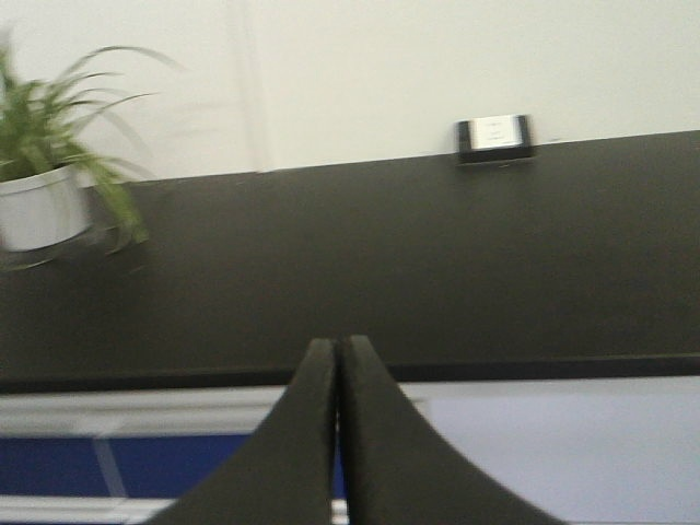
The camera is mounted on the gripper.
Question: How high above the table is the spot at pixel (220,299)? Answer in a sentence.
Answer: The spot at pixel (220,299) is 0.0cm above the table.

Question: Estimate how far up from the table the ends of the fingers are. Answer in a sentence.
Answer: The tool tip's height over the table is 24.2cm.

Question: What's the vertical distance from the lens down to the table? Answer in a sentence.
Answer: The lens's height over the table is 31.8cm.

